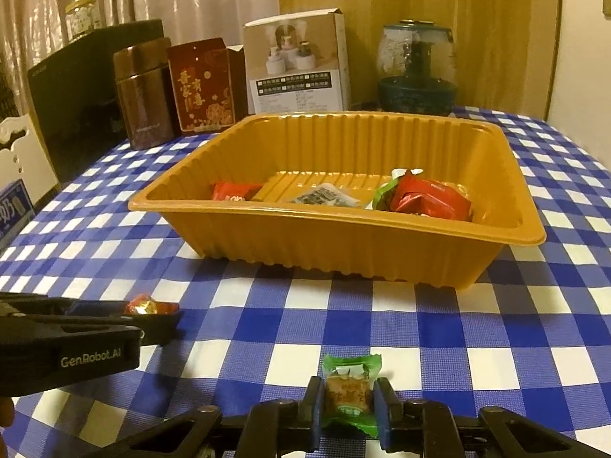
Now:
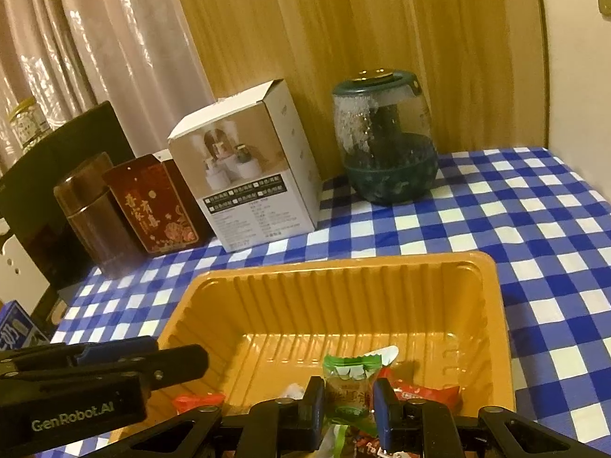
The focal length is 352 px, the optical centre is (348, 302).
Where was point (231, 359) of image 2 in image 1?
[261, 184]
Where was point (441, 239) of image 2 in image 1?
hidden
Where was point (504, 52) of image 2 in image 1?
[523, 34]
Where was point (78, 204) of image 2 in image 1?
[132, 71]
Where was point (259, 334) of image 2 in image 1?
[291, 172]
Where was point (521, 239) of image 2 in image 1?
[519, 156]
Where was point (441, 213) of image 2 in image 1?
hidden
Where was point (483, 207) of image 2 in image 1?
hidden
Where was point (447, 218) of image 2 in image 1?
hidden
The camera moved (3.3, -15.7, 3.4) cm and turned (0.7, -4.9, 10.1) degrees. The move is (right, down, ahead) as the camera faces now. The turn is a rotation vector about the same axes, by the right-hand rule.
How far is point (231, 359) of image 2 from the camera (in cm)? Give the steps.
Same point in image 1: (261, 184)
Lens distortion: too large to triangulate
Estimated depth ≈ 32.0 cm
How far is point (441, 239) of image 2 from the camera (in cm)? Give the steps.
Same point in image 1: hidden, so can't triangulate
Estimated depth ≈ 36.9 cm
